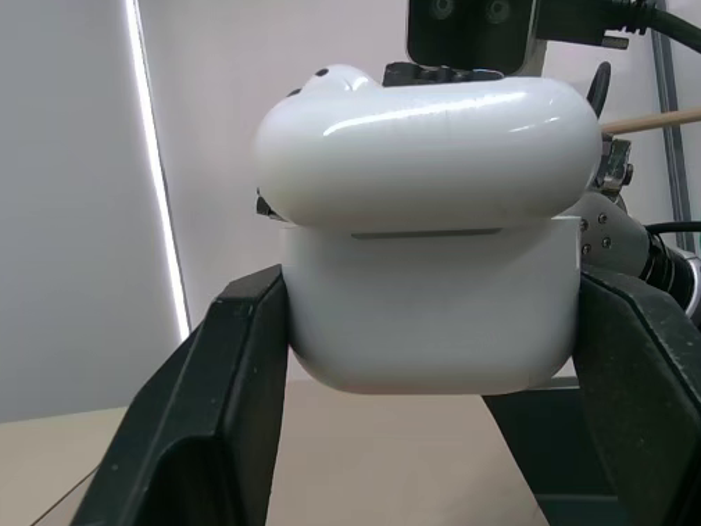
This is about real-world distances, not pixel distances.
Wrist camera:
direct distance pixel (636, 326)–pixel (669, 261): 246 mm
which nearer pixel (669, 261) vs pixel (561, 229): pixel (561, 229)
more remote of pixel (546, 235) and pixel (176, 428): pixel (546, 235)
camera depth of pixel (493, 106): 72 mm
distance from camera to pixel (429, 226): 80 mm
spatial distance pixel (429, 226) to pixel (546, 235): 20 mm
